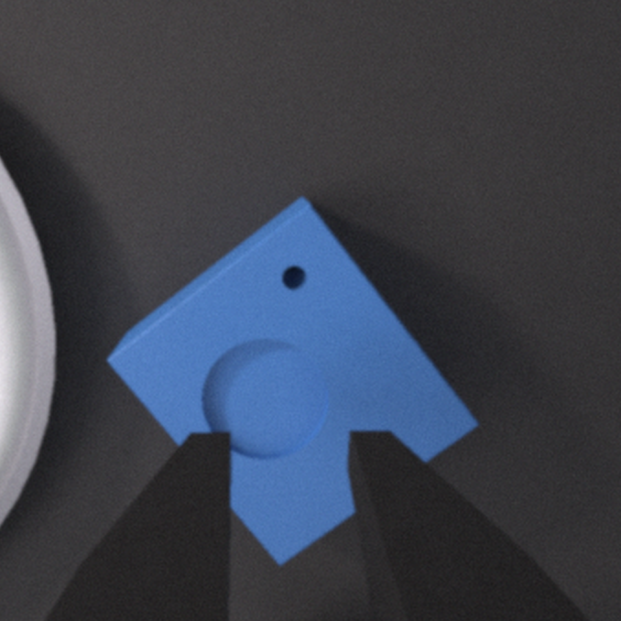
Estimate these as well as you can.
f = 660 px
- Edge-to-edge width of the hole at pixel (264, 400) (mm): 33
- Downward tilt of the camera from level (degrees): 76
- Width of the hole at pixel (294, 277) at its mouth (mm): 6
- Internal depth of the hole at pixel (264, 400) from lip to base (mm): 3
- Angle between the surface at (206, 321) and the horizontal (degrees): 0
